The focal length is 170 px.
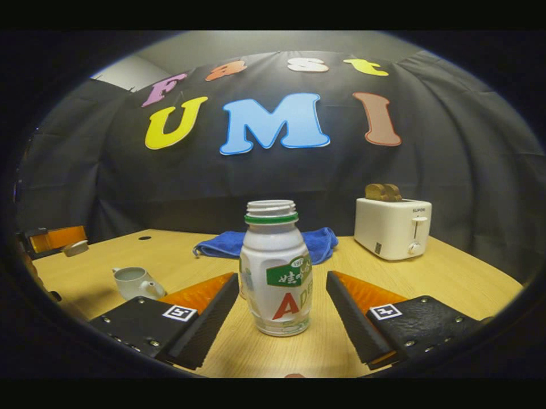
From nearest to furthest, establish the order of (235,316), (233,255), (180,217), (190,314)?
1. (190,314)
2. (235,316)
3. (233,255)
4. (180,217)

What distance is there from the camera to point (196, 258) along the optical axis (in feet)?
1.372

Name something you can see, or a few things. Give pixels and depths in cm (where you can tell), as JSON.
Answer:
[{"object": "white teapot", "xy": [133, 282]}, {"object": "small white lid", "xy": [77, 248]}, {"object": "white water bottle", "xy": [276, 272]}, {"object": "white toaster", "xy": [391, 227], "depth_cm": 32.5}, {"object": "folded blue towel", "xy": [322, 244], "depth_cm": 44.7}]

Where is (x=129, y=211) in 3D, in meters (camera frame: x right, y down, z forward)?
(-0.705, 0.018, 0.607)

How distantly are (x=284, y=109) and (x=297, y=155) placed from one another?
201 millimetres

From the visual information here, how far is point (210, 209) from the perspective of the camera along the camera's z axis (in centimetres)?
62.1

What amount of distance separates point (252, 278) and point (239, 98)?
0.668 meters

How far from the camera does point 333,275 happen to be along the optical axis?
0.413 feet

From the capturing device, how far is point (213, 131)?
554 mm

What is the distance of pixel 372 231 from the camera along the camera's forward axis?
0.400 m

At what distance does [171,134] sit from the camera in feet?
1.921

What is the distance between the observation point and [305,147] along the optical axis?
20.39 inches

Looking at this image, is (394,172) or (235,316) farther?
(394,172)

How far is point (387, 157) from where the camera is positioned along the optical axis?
1.533ft

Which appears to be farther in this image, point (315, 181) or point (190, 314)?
point (315, 181)

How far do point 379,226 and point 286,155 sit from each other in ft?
1.211

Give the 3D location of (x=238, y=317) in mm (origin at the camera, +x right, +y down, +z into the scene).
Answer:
(-49, 177, 184)

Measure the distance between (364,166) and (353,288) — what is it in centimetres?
51.1
